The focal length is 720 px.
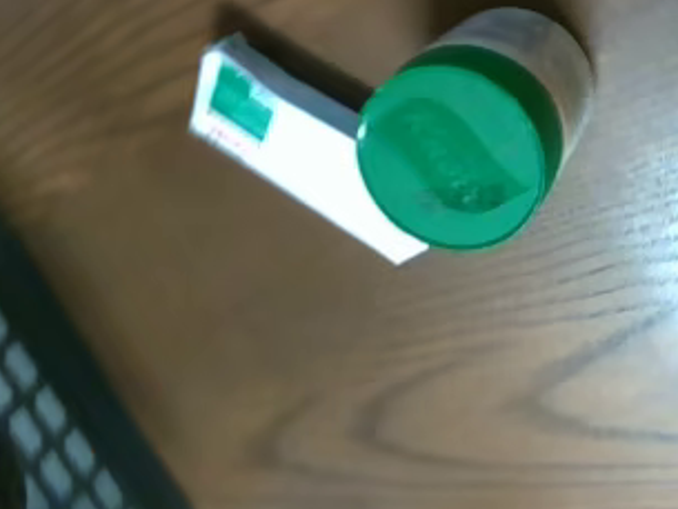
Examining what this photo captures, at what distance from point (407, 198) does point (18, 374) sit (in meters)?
0.347

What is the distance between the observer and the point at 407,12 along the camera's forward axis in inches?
11.82

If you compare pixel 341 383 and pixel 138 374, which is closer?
pixel 341 383

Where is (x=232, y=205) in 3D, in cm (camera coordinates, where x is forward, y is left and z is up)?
(40.2, 5.8, 2.8)

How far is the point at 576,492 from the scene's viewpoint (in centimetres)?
38.5

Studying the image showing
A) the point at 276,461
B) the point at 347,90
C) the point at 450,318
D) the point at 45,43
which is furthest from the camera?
the point at 276,461

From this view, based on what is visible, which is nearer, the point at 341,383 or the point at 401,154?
the point at 401,154

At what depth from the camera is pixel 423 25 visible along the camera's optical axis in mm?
300

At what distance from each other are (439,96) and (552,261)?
0.132m

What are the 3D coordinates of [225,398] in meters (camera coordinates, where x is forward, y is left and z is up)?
(0.490, 0.075, -0.095)

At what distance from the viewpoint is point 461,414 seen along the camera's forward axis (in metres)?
0.398

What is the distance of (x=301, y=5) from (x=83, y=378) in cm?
32.9

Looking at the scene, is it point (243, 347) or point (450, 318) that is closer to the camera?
point (450, 318)

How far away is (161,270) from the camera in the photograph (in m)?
0.457

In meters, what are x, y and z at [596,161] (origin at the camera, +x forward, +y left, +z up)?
(0.293, -0.107, 0.039)

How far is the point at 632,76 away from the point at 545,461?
8.34 inches

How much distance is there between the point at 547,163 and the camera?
0.730 ft

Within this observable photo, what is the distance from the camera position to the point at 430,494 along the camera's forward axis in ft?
1.447

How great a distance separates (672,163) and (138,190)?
29.4 centimetres

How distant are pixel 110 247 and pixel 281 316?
0.420 ft

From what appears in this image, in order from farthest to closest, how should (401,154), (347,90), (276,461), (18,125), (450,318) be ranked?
(276,461) > (18,125) > (450,318) > (347,90) > (401,154)

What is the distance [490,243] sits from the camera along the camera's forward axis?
9.47 inches

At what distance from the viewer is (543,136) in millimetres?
219
